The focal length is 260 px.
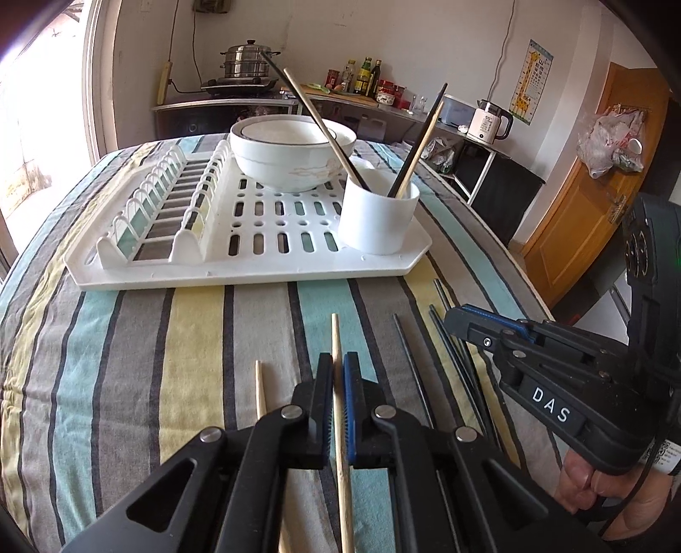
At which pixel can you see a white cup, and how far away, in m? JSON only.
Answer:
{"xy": [375, 221], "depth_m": 0.215}

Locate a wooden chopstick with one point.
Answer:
(339, 409)

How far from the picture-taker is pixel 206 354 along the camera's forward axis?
15.8 cm

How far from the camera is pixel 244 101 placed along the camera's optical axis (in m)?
0.85

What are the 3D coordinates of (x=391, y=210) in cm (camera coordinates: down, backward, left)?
(-6.7, -20.5, -4.5)

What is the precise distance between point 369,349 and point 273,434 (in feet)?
0.41

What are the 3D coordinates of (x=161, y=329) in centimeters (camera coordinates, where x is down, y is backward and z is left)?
(2.7, -16.0, 12.8)

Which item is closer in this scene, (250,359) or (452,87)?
(250,359)

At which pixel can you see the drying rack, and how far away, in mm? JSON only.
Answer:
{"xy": [238, 272], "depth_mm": 192}

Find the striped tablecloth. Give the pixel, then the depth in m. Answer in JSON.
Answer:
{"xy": [140, 340], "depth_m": 0.149}

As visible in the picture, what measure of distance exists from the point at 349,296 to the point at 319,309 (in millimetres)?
29

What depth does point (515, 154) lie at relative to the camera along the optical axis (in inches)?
55.32

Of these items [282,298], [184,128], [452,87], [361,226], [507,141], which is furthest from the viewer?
[507,141]

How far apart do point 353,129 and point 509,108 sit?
3.701ft

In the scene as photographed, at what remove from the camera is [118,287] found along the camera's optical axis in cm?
16.0

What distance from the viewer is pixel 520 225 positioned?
1639 mm

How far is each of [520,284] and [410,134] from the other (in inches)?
58.69

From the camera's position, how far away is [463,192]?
53.42 inches

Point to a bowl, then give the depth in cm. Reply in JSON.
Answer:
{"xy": [281, 166], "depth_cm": 24.1}

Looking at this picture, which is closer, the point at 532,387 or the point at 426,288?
the point at 532,387

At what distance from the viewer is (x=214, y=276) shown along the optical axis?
18.4 cm

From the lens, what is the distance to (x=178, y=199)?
0.837 feet
